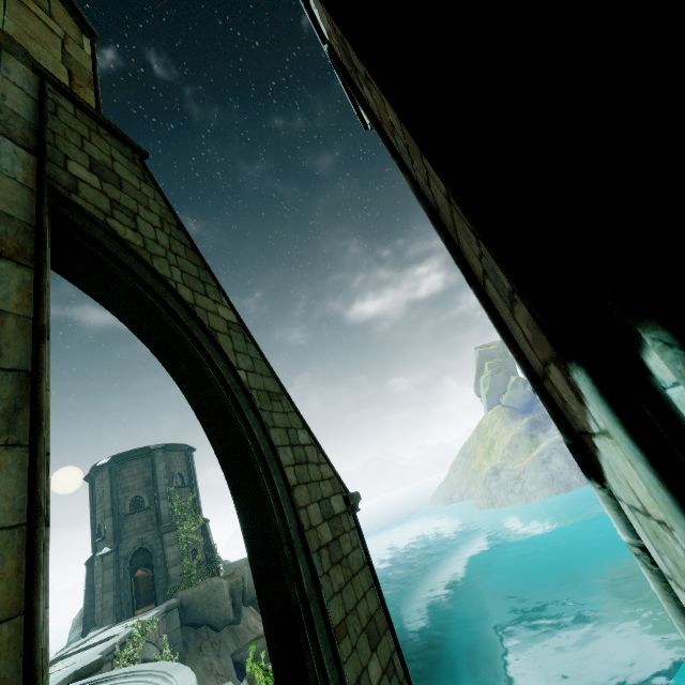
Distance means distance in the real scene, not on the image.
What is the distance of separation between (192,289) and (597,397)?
201 inches

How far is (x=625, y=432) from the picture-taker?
0.98m

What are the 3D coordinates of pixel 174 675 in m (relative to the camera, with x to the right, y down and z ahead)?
(-2.77, 5.51, 5.66)

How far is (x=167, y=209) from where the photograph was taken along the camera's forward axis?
5480 millimetres

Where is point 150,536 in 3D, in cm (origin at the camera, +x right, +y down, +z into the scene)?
(-1247, 1261, 2223)

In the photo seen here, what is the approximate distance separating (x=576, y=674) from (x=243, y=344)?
30961mm

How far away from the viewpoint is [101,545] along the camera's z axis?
22609mm

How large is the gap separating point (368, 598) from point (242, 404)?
12.0ft

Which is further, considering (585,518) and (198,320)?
(585,518)

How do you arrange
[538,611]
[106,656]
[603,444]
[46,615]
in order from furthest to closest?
[538,611] → [106,656] → [46,615] → [603,444]

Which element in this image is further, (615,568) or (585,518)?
(585,518)

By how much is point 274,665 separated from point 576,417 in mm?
4687

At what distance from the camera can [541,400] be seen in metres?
1.71

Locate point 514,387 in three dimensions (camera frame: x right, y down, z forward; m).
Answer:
(32.79, 8.68, 65.38)

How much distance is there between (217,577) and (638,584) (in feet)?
94.1

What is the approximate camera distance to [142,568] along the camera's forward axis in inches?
963

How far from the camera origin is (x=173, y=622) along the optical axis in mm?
17969

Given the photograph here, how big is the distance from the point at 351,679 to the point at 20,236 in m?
5.94

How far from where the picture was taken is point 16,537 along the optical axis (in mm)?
2084

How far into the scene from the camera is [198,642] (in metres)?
19.2

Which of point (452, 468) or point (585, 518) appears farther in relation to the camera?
point (452, 468)

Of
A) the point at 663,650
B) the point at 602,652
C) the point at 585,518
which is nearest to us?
the point at 663,650

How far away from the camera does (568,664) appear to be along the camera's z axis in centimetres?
2233
